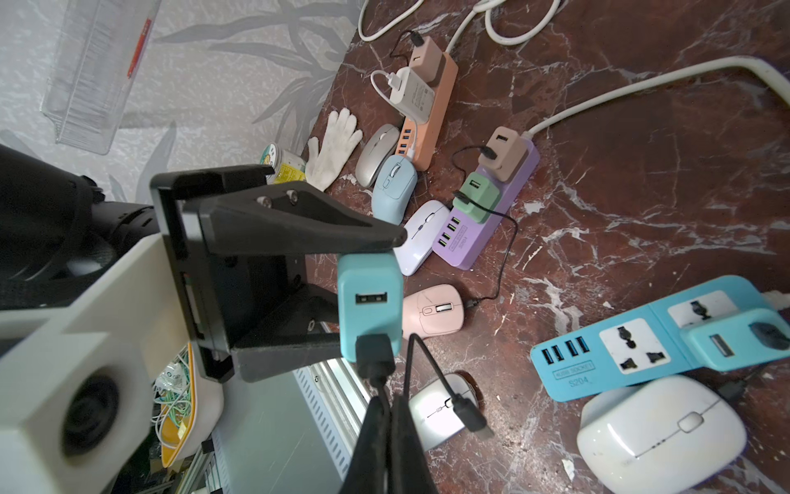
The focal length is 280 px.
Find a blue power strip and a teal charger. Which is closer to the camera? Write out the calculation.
Blue power strip: at (714, 326), depth ≈ 17.5 cm
Teal charger: at (368, 273), depth ≈ 10.5 cm
Comparison: 10.5 < 17.5
Closer: teal charger
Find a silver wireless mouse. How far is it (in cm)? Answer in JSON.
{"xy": [379, 148], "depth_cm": 47.5}
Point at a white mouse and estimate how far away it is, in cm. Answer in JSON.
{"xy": [662, 433], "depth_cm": 20.8}
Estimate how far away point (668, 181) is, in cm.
25.5
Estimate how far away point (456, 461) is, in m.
0.33
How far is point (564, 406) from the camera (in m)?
0.28
